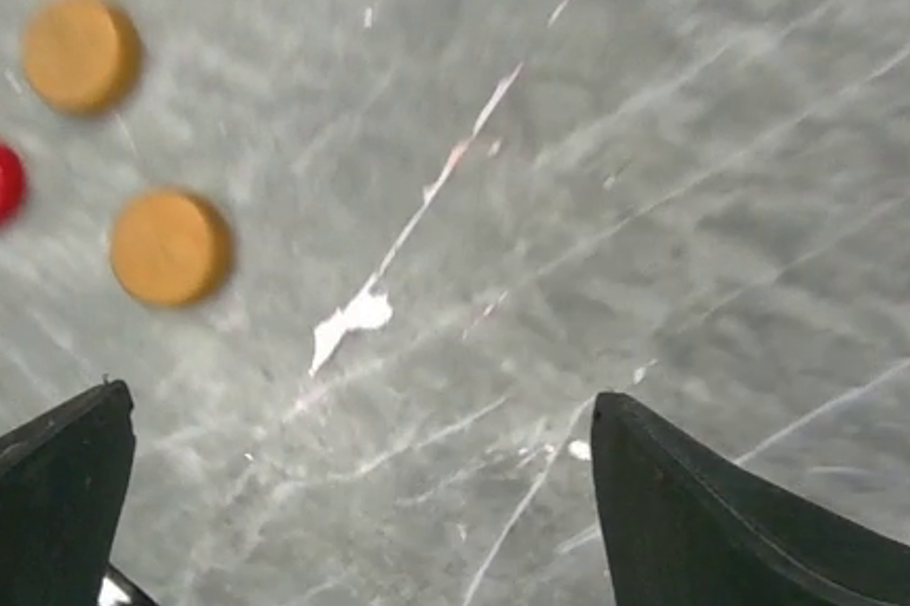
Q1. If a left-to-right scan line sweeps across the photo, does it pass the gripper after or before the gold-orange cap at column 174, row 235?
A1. after

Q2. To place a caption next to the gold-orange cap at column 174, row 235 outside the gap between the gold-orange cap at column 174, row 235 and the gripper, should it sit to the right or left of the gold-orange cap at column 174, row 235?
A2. left

